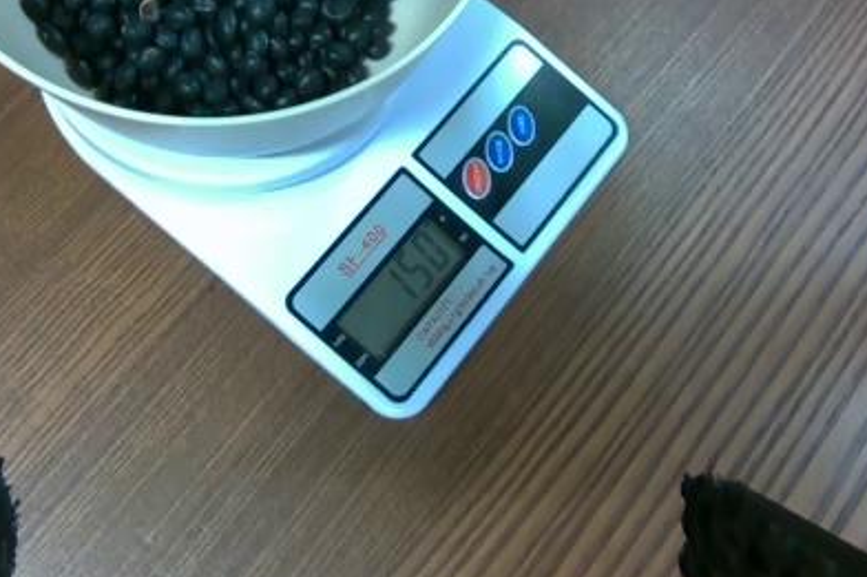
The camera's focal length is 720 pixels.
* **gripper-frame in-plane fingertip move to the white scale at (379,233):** Right: 0.6 cm, down: 3.6 cm.
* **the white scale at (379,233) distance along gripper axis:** 16.8 cm.
